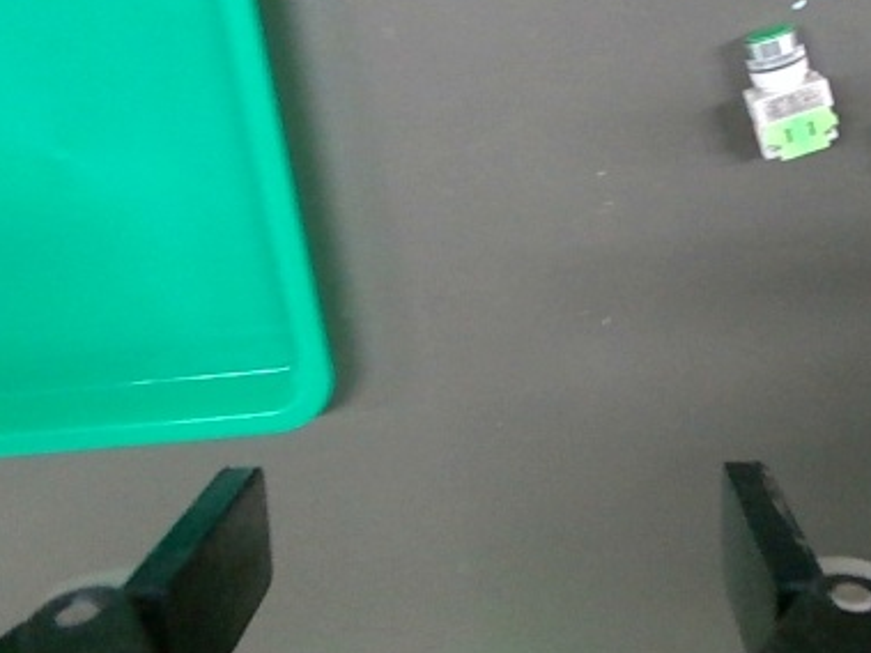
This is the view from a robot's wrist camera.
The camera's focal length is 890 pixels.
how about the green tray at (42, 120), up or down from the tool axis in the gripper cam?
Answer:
up
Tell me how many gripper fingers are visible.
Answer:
There are two gripper fingers visible.
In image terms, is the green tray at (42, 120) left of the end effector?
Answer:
Yes.
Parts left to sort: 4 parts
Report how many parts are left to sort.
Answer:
4 parts
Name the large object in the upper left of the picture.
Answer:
A green tray
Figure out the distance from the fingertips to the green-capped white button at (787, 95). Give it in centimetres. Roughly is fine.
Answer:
32
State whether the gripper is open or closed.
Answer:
The gripper is open.
